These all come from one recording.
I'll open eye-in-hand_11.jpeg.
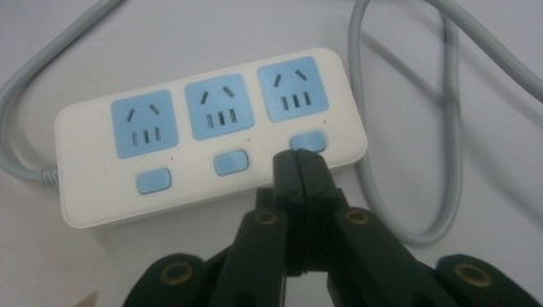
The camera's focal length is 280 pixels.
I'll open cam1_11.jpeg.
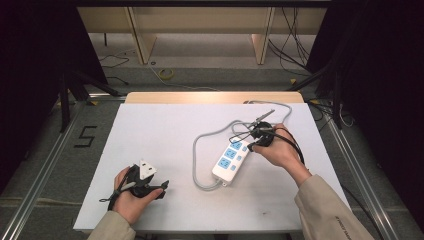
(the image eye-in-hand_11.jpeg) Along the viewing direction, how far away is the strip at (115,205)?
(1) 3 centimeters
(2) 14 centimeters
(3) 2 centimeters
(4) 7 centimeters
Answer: (2) 14 centimeters
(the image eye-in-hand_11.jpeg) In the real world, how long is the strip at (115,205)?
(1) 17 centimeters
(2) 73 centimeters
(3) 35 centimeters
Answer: (1) 17 centimeters
